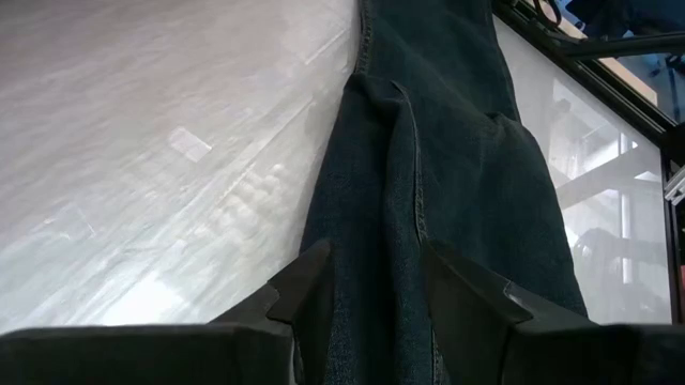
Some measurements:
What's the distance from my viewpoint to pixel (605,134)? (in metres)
0.500 metres.

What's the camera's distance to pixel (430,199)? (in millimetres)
Pixel (430,199) sits about 279 millimetres away.

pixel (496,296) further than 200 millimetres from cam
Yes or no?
No

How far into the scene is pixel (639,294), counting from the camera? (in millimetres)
That's 372 millimetres.

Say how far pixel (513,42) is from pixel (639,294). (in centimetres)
roughly 36.3 centimetres

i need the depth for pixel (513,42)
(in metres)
Around 0.501 metres.

